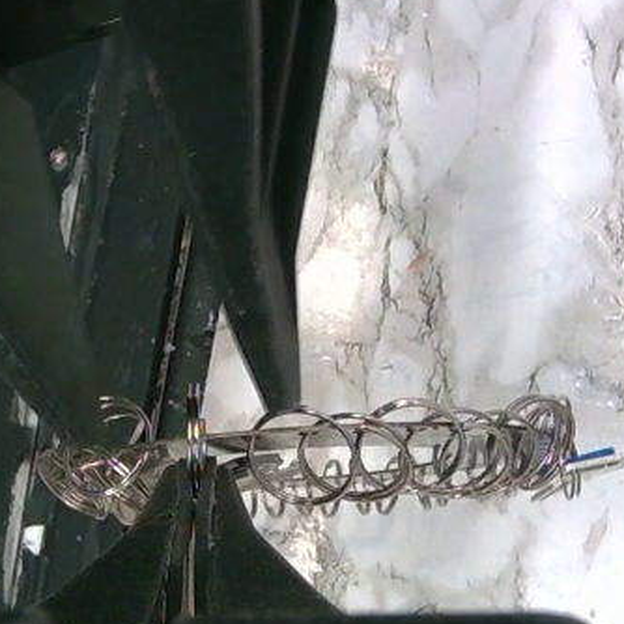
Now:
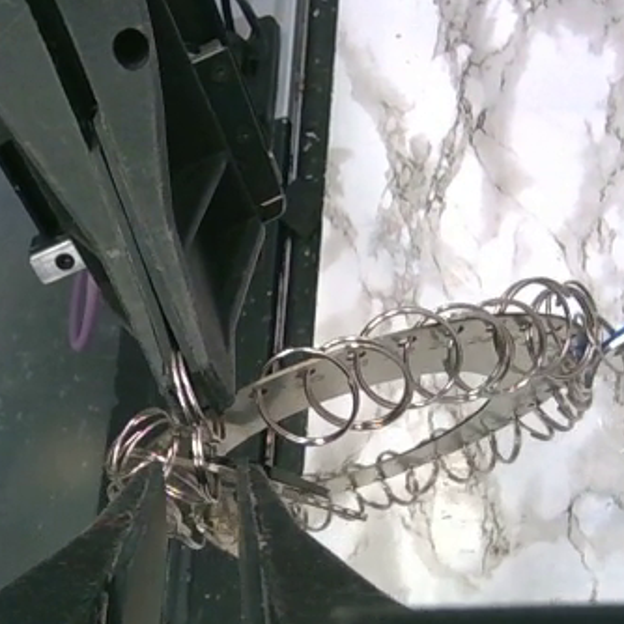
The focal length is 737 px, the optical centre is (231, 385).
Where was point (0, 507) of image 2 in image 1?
out of view
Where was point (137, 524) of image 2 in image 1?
on the gripper
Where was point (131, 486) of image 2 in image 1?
on the gripper
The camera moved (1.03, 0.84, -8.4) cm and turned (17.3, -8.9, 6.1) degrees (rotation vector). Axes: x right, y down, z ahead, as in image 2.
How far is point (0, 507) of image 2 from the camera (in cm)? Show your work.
In image 1: out of view, so can't triangulate
Depth ~ 56.3 cm
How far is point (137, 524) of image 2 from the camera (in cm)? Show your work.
In image 1: it moves with the camera, so can't triangulate
Depth ~ 11.3 cm
